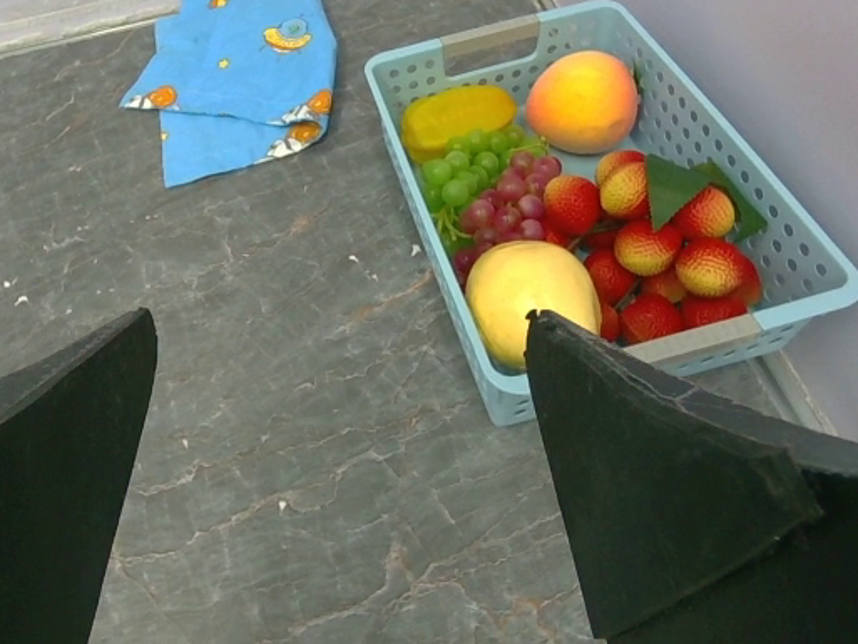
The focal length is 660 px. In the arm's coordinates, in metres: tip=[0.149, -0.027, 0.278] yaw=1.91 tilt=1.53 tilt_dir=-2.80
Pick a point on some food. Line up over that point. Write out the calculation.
Food: pixel (582, 101)
Where the gripper would land: (417, 561)
Gap right in the picture ≈ 0.146 m
Gap up in the picture ≈ 0.292 m
Picture right, in the arm's axes = (cos(yaw), sin(yaw)) = (cos(1.91), sin(1.91)) = (-0.333, 0.943)
Picture up, in the arm's axes = (-sin(yaw), cos(yaw)) = (-0.943, -0.333)
Move = gap right * picture right + gap up * picture up = 0.146 * (-0.333, 0.943) + 0.292 * (-0.943, -0.333) = (-0.324, 0.040) m
Target = tip + move = (0.149, -0.027) + (-0.324, 0.040) = (-0.175, 0.013) m
Length of the move = sqrt((-0.324)^2 + 0.040^2) = 0.326 m
Lined up before moving (within 0.02 m)? 0.326 >= 0.02, so no
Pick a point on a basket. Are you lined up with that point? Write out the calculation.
Basket: pixel (808, 280)
Where the gripper would land: (417, 561)
Gap right in the picture ≈ 0.236 m
Gap up in the picture ≈ 0.127 m
Picture right, in the arm's axes = (cos(yaw), sin(yaw)) = (cos(1.91), sin(1.91)) = (-0.333, 0.943)
Picture up, in the arm's axes = (-sin(yaw), cos(yaw)) = (-0.943, -0.333)
Move = gap right * picture right + gap up * picture up = 0.236 * (-0.333, 0.943) + 0.127 * (-0.943, -0.333) = (-0.198, 0.180) m
Target = tip + move = (0.149, -0.027) + (-0.198, 0.180) = (-0.049, 0.153) m
Length of the move = sqrt((-0.198)^2 + 0.180^2) = 0.268 m
Lined up (within 0.02 m)? 0.268 >= 0.02, so no
